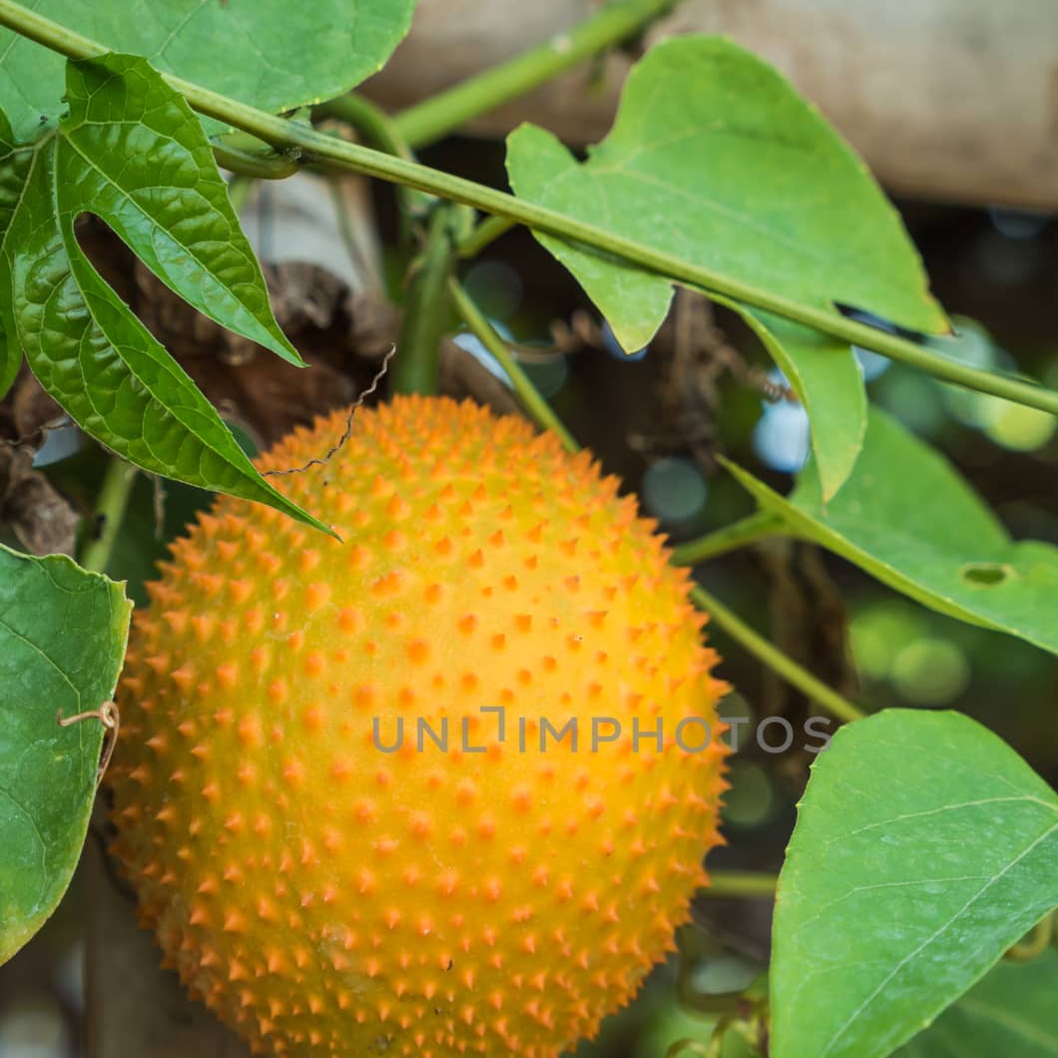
1. Between the lobed green leaf at (x=735, y=216) and the green leaf at (x=899, y=899), which is at greater depth?
lobed green leaf
2. how far away is the point at (x=87, y=317) from the camera in this shot
(in centimetres) Leave out the unit.
34.3
3. When you look at this picture and think about how far things are from the camera, which would you say is nearer, the heart-shaped green leaf at (x=976, y=562) or the spiny orange fruit at (x=417, y=832)?
spiny orange fruit
4. Straight-line distance, the green leaf at (x=899, y=899) to the heart-shaped green leaf at (x=976, y=562) in centimetres? Leave out the unit.
16.9
5. please estimate depth for the point at (x=336, y=621)
(in centimetres) Leave out the unit.
35.9
6. Tell me the distance from the viewpoint to the point at (x=888, y=932). (in centimetres) Leave out the unit.
31.6
7. The point at (x=571, y=20) — depth in centimetres? Leave out the unit.
50.3
